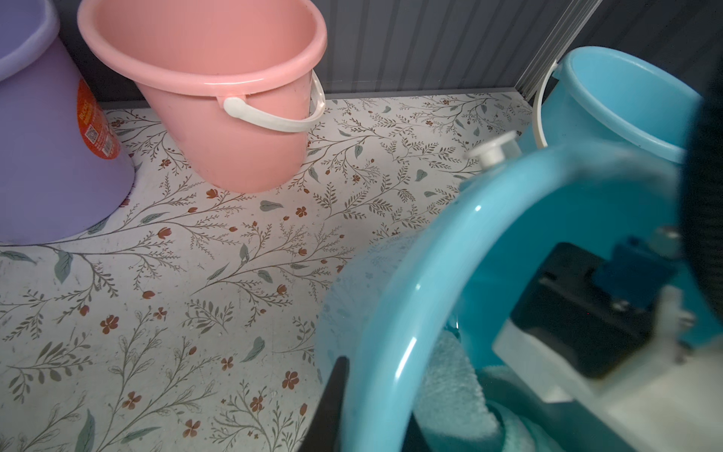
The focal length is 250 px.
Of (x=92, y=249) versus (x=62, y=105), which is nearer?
(x=62, y=105)

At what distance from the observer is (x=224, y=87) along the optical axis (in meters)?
0.206

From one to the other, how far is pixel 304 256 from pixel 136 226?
8.32 inches

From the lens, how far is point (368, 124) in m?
0.488

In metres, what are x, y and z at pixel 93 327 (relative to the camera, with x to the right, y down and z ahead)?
(-0.278, 0.098, 0.262)

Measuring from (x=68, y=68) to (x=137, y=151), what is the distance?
5.91 inches

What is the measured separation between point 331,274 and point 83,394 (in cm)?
25.7

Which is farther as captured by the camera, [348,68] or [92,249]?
[348,68]

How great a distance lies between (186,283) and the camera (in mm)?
297

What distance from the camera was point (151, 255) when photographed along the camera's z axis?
305 mm

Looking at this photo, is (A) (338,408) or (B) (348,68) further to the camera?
(B) (348,68)

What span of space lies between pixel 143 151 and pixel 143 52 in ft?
0.505

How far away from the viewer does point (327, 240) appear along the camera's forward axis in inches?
13.99

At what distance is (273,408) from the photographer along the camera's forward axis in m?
0.254

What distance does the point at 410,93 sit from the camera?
1.840 feet

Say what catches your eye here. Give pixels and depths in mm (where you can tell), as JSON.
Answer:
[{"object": "pink bucket", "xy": [219, 98], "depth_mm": 211}, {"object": "purple bucket", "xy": [47, 156]}]

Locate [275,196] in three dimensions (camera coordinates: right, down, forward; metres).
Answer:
(-0.126, -0.041, 0.375)

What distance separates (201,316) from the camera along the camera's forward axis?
0.929ft
